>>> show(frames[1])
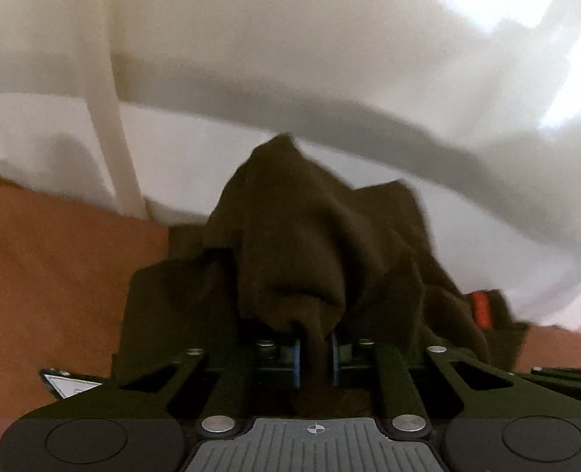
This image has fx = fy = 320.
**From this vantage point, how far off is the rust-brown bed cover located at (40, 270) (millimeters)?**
213

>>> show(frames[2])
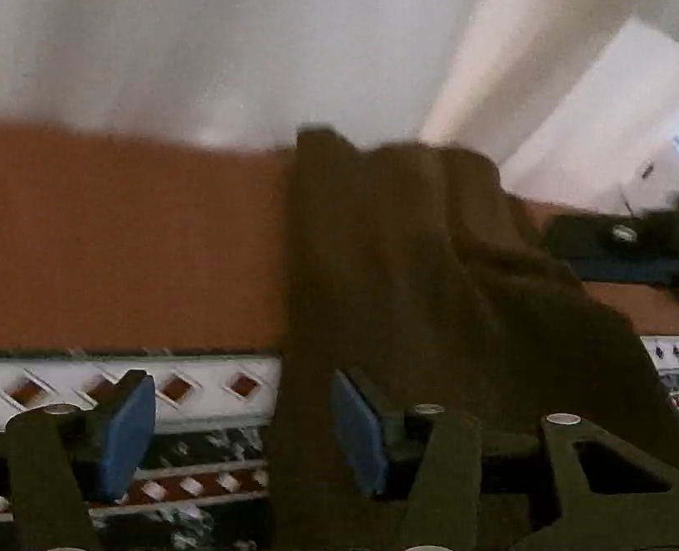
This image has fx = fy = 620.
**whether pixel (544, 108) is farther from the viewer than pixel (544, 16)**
Yes

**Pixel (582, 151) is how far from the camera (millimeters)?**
379

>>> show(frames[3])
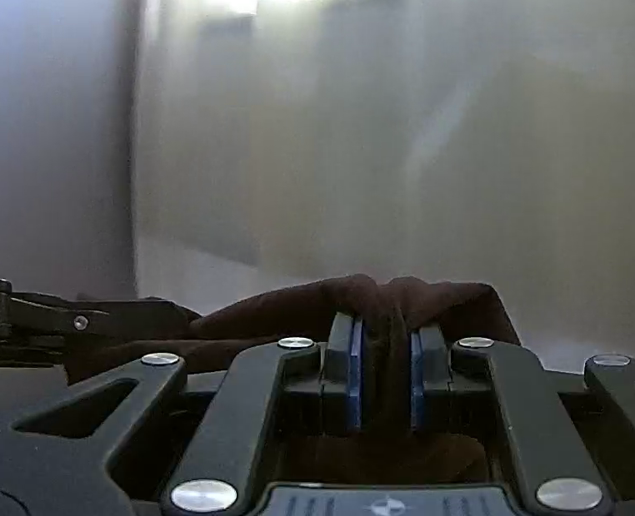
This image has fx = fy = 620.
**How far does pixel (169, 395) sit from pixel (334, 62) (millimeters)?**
744

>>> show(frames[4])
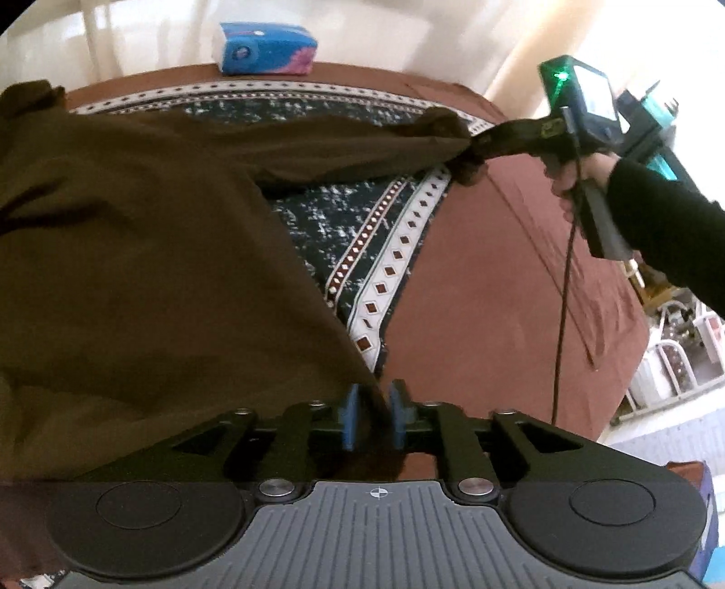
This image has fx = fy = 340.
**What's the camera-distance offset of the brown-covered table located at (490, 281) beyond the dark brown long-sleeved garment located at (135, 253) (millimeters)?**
173

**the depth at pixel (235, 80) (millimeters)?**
375

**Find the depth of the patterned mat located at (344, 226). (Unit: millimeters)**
324

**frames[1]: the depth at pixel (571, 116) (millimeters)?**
180

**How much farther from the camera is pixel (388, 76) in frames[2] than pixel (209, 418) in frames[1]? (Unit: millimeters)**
215

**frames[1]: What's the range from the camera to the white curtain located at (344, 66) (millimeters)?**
193

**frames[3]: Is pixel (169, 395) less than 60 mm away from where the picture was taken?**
No

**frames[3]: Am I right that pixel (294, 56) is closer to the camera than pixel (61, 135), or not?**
Yes

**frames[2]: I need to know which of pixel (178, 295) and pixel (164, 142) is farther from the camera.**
pixel (164, 142)

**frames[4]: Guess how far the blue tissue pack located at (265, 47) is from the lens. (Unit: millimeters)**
359

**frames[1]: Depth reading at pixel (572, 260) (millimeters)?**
286

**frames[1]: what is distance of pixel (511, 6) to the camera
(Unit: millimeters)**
138

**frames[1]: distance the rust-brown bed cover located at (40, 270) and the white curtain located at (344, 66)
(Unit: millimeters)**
282

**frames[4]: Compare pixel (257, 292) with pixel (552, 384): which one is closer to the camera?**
pixel (257, 292)

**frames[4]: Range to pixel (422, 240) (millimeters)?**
363

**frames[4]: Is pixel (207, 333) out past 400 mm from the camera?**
No

